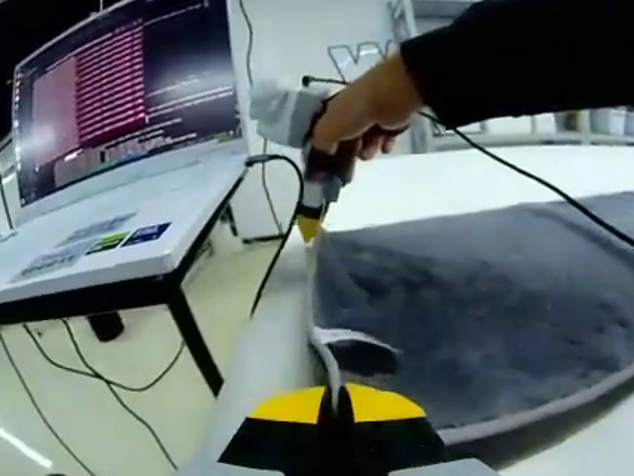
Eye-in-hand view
Next: depth of the surface at (322,70) minus depth of the grey towel at (526,294). Use feet. Number only.
7.4

Need depth of the surface at (587,337) from the camera. Use feet. Number only.
0.5

What is the depth value of the surface at (359,63) (feet)? Number only.
8.0

Now determine: the surface at (480,214) or the surface at (529,137), which is farther from the camera?
surface at (529,137)

How far is the surface at (578,301) from me, looking through this camera (feet)? Number only.
0.6

How far does the surface at (301,20) lie from the point of view of this shot (feet)? Number only.
7.6

What's the as-the-crow-flies distance from the grey towel at (526,294) to the surface at (301,20) (feet)? Number only.
9.5

